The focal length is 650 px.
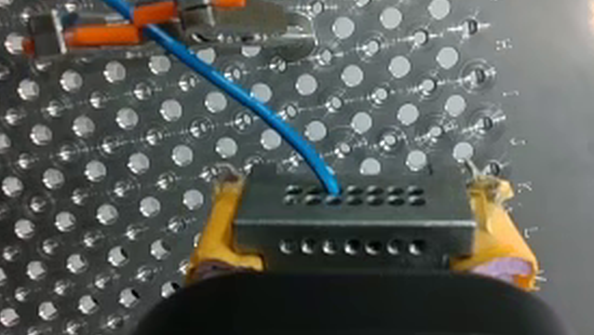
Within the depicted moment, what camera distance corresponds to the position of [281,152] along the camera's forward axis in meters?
0.299

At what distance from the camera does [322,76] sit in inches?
11.89

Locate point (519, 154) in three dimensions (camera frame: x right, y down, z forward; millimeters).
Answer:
(103, -6, 293)

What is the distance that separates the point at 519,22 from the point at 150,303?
0.215m

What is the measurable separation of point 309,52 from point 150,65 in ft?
0.234

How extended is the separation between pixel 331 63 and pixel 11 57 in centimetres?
14.1

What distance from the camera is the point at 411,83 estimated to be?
0.294m

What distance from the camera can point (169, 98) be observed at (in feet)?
0.981

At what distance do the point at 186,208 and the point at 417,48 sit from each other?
5.07 inches

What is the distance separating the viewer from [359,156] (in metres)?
0.306

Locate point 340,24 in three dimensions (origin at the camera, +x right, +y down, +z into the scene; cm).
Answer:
(2.0, -6.5, 29.5)

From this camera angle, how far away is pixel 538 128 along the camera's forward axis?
11.41 inches

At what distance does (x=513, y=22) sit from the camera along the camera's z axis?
282mm

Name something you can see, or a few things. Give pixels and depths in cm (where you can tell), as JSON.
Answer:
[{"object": "table", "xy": [27, 256], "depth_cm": 32.0}, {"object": "grey connector", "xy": [351, 208]}, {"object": "clip", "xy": [178, 16]}]

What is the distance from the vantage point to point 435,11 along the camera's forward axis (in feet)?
0.940
